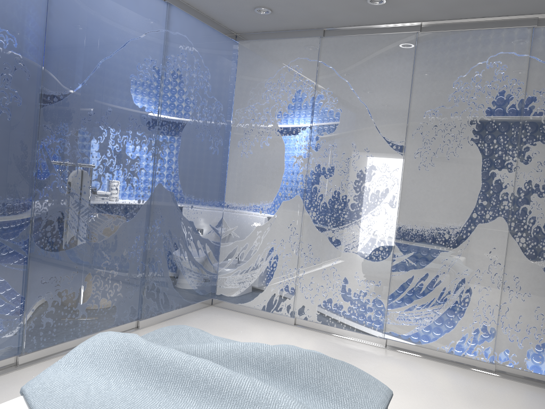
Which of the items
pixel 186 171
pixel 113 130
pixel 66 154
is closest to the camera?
pixel 66 154

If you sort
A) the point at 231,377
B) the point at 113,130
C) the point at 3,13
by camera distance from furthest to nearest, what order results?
the point at 113,130, the point at 3,13, the point at 231,377

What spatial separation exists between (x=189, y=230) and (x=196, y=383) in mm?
2629

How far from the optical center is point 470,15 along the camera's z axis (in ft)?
12.0

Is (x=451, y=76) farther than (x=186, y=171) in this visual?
No

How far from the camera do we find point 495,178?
3682 millimetres

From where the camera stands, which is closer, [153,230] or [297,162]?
[153,230]

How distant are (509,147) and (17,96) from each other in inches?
136

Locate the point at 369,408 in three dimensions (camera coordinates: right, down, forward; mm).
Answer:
(380, 797, 1847)

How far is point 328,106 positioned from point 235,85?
40.2 inches

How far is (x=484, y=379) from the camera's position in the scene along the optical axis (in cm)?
354

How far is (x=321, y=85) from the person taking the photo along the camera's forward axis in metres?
4.32

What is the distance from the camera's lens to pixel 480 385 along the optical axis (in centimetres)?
342

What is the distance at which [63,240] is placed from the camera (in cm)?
318

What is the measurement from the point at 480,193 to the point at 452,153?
38 cm

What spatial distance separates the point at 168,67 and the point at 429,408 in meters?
3.17

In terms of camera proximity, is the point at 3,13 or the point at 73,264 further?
the point at 73,264

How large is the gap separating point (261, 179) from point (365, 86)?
1301 mm

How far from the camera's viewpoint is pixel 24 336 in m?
3.00

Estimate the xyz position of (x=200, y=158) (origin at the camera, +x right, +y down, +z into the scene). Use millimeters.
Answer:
(-673, -425, 4406)

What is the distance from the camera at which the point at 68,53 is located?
306 cm

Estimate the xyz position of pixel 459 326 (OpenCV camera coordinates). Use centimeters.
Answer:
(150, 98, 380)

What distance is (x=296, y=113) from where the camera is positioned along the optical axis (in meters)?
4.40
